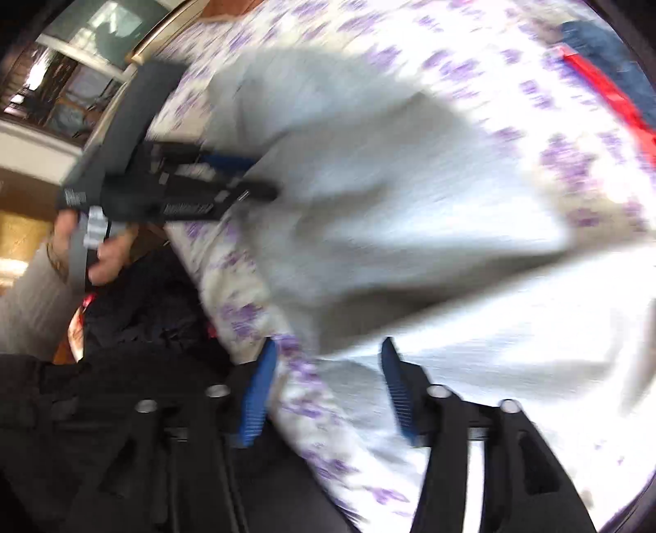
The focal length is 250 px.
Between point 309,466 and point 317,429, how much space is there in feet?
0.18

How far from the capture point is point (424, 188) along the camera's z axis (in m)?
0.16

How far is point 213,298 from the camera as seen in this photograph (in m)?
0.25

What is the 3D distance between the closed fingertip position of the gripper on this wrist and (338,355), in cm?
6.5

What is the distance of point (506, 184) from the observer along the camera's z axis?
0.470 ft

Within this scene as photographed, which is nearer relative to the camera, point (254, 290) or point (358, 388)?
point (358, 388)

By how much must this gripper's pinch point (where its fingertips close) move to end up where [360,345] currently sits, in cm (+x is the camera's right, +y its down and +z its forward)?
(2.2, 1.3, 5.2)

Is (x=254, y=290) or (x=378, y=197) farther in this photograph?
(x=254, y=290)

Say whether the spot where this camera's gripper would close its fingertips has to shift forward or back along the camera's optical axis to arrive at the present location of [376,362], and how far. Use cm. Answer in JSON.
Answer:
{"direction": "forward", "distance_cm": 5.3}

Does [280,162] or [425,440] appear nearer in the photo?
[425,440]

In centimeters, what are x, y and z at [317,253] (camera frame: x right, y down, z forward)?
(-1.0, -2.1, 20.7)

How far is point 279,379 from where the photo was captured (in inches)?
8.41

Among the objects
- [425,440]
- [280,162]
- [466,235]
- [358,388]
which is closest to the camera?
[425,440]

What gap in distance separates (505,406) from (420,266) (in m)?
0.13

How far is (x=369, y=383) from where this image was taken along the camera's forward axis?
0.18m

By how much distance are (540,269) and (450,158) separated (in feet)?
0.35

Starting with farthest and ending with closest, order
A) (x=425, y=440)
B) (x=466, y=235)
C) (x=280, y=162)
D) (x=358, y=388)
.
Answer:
1. (x=280, y=162)
2. (x=358, y=388)
3. (x=466, y=235)
4. (x=425, y=440)

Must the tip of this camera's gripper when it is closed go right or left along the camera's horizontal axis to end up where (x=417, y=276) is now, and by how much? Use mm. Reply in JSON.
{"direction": "right", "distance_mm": 63}

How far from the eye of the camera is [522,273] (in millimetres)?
143

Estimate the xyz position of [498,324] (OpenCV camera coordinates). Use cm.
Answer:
(12.1, 3.2, 14.9)

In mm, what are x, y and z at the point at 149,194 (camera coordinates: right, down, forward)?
(-107, -50, 116)

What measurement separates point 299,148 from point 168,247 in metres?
0.47

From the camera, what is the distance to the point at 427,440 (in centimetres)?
6.1

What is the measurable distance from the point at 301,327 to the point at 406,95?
0.23m

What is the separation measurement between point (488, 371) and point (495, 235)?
0.326ft

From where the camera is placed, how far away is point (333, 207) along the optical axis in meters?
0.20

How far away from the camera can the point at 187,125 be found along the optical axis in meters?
0.30
